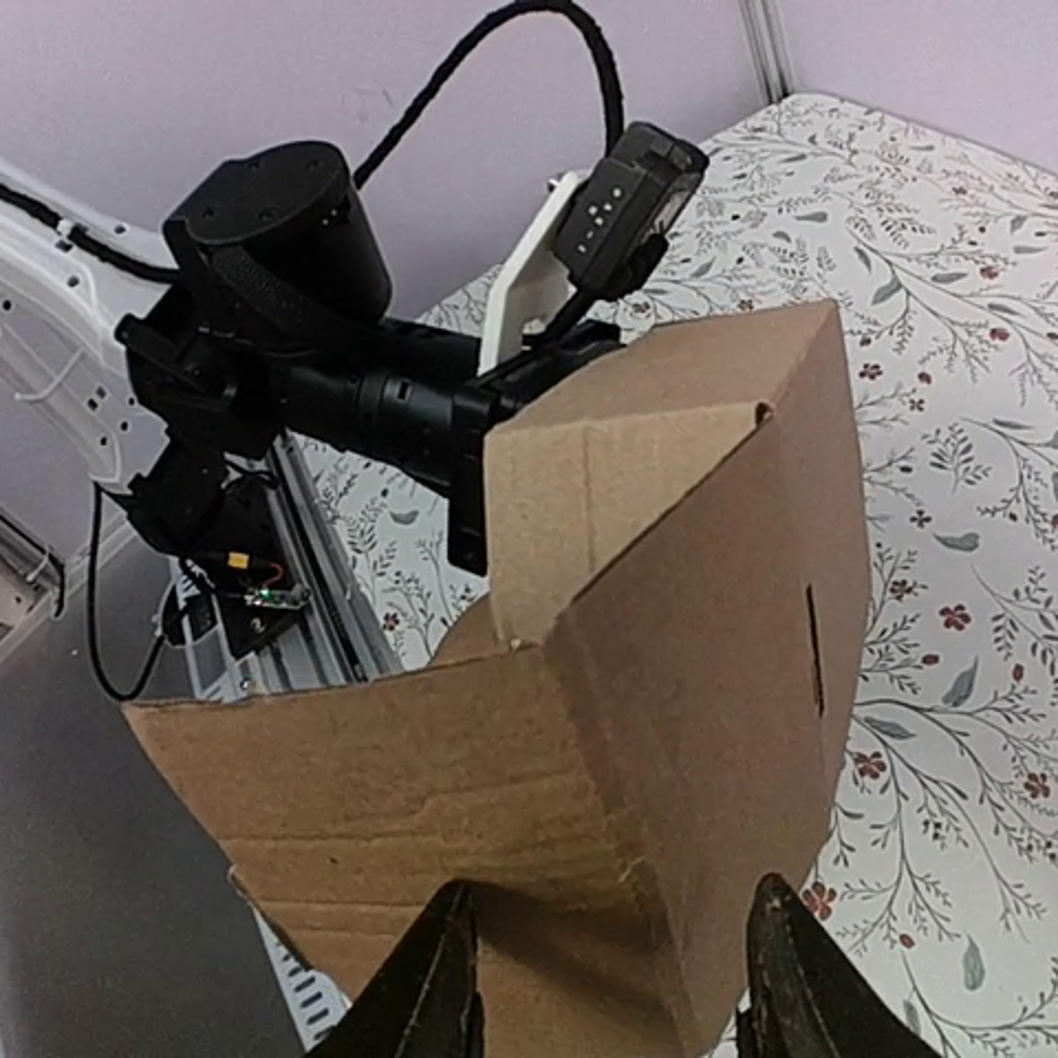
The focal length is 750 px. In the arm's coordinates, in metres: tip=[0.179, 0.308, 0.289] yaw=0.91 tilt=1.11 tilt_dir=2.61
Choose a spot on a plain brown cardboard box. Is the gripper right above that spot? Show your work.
Plain brown cardboard box: pixel (613, 748)
Where the gripper would land: (609, 911)
Error right in the image: about 0.008 m
Error up in the image: about 0.014 m
Image right, in the arm's axes = (cos(yaw), sin(yaw)) = (cos(0.91), sin(0.91)) = (0.614, 0.790)
Image up, in the arm's axes = (-sin(yaw), cos(yaw)) = (-0.790, 0.614)
Move = error right * image right + error up * image up = 0.008 * (0.614, 0.790) + 0.014 * (-0.790, 0.614) = (-0.006, 0.015) m
Goal = tip + move = (0.179, 0.308) + (-0.006, 0.015) = (0.173, 0.323) m
Length of the move = sqrt((-0.006)^2 + 0.015^2) = 0.016 m
Lined up (within 0.02 m)? 0.016 < 0.02, so yes
